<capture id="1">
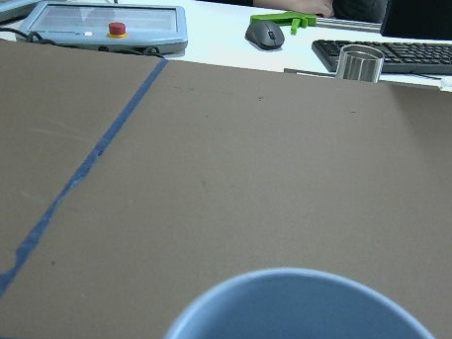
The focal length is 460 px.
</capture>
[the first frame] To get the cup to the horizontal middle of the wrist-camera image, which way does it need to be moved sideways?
left
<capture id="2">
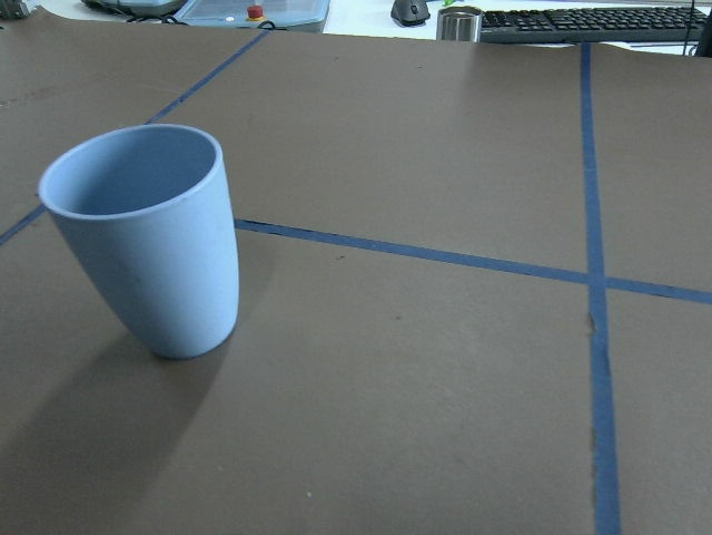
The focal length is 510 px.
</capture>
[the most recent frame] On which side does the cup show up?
left
